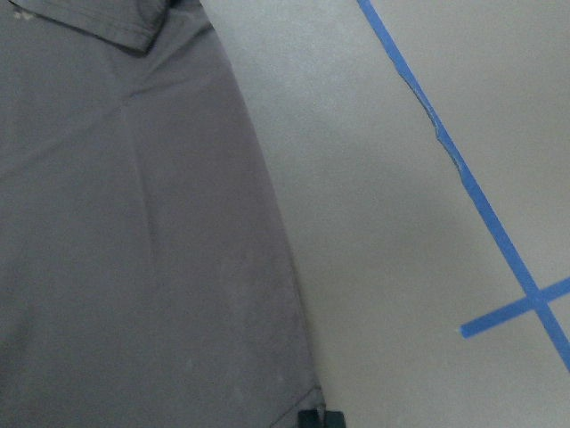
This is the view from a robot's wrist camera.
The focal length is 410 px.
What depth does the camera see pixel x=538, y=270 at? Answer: The camera is separated from pixel x=538, y=270 by 29.8 cm.
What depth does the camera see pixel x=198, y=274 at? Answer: The camera is separated from pixel x=198, y=274 by 31.7 cm.
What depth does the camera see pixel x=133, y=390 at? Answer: The camera is separated from pixel x=133, y=390 by 29.7 cm.
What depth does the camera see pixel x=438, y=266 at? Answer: The camera is separated from pixel x=438, y=266 by 31.0 cm.
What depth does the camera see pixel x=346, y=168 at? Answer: The camera is separated from pixel x=346, y=168 by 33.6 cm.
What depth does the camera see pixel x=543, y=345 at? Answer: The camera is separated from pixel x=543, y=345 by 28.8 cm.
